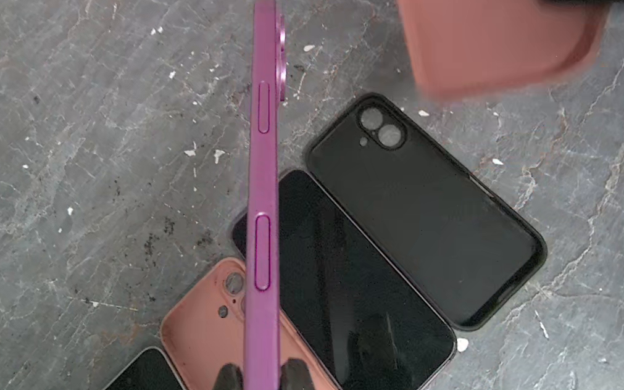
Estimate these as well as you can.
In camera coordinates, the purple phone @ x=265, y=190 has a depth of 0.097 meters.
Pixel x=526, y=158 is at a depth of 0.290 meters.
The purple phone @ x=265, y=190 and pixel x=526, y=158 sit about 0.245 meters from each other.
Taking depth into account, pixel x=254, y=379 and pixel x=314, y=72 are 0.278 meters apart.
